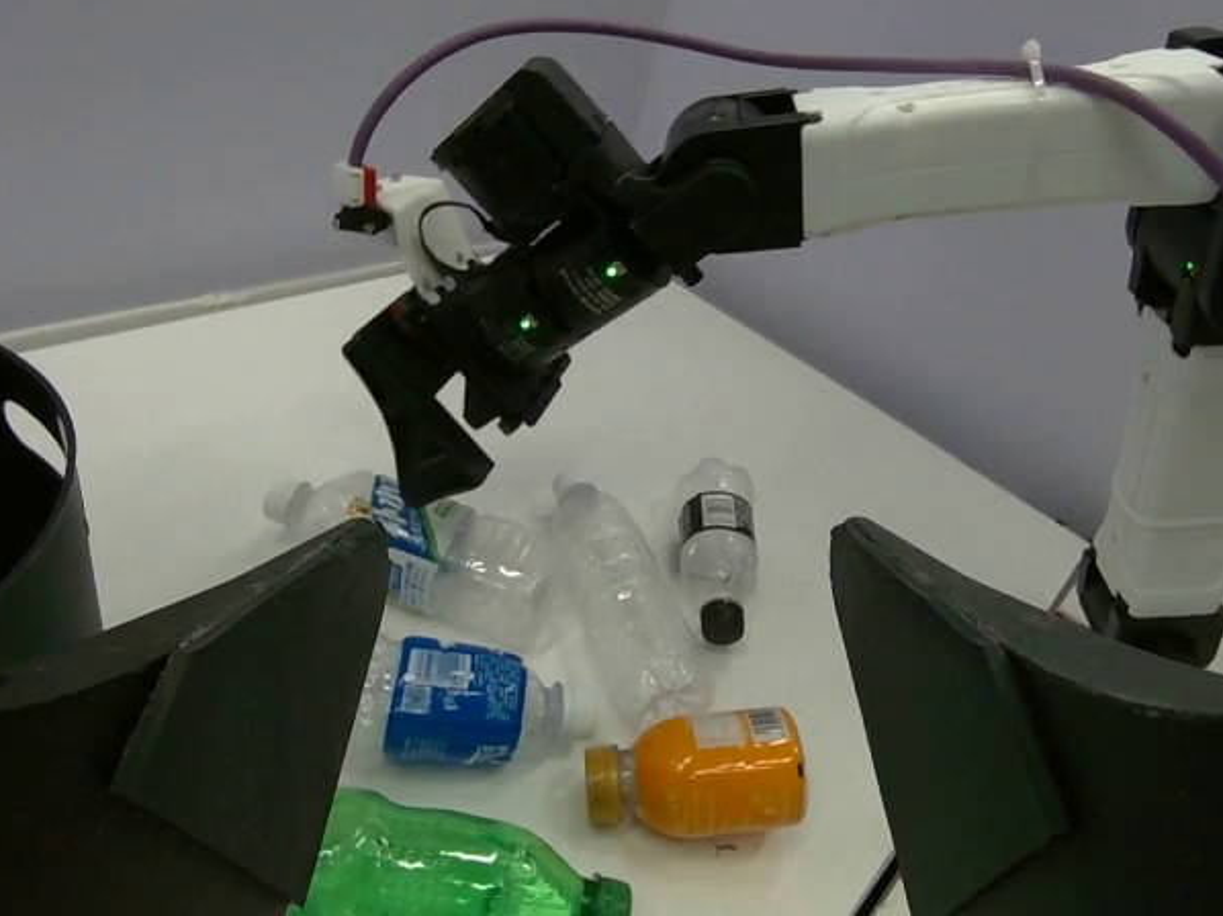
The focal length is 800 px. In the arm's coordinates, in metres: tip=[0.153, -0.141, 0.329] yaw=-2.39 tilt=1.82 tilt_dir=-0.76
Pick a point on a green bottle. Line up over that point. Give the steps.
Green bottle: at (395, 859)
Going straight down, the gripper lands: below the image
Offset right in the image ≈ -0.037 m
Offset up in the image ≈ 0.062 m
Image right, in the arm's axes = (cos(yaw), sin(yaw)) = (cos(-2.39), sin(-2.39)) = (-0.731, -0.683)
Image up, in the arm's axes = (-sin(yaw), cos(yaw)) = (0.683, -0.731)
Move = offset right * image right + offset up * image up = -0.037 * (-0.731, -0.683) + 0.062 * (0.683, -0.731) = (0.069, -0.020) m
Target = tip + move = (0.153, -0.141) + (0.069, -0.020) = (0.222, -0.161) m
Length of the move = sqrt(0.069^2 + (-0.020)^2) = 0.072 m
Lined up already (within 0.02 m)? 0.072 >= 0.02, so no
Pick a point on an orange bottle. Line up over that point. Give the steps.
Orange bottle: at (727, 771)
Going straight down, the gripper lands: below the image
Offset right in the image ≈ 0.122 m
Offset up in the image ≈ 0.125 m
Image right, in the arm's axes = (cos(yaw), sin(yaw)) = (cos(-2.39), sin(-2.39)) = (-0.731, -0.683)
Image up, in the arm's axes = (-sin(yaw), cos(yaw)) = (0.683, -0.731)
Move = offset right * image right + offset up * image up = 0.122 * (-0.731, -0.683) + 0.125 * (0.683, -0.731) = (-0.004, -0.175) m
Target = tip + move = (0.153, -0.141) + (-0.004, -0.175) = (0.149, -0.316) m
Length of the move = sqrt((-0.004)^2 + (-0.175)^2) = 0.175 m
Lined up already (within 0.02 m)? 0.175 >= 0.02, so no
